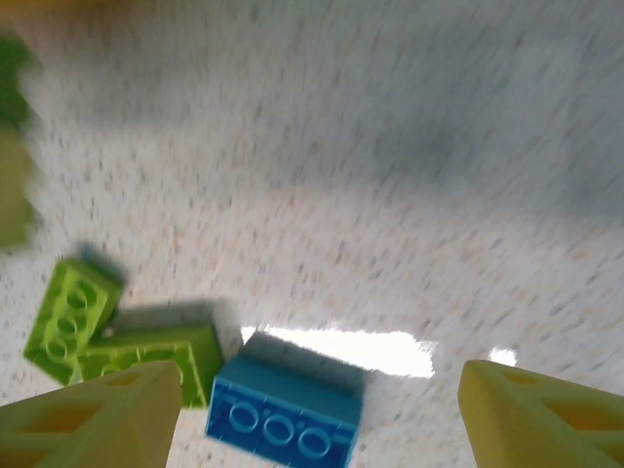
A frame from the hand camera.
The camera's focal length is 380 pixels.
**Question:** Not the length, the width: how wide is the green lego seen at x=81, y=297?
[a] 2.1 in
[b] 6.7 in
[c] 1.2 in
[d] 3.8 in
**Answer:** c

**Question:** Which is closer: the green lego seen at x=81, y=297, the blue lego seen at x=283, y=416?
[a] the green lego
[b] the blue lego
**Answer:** b

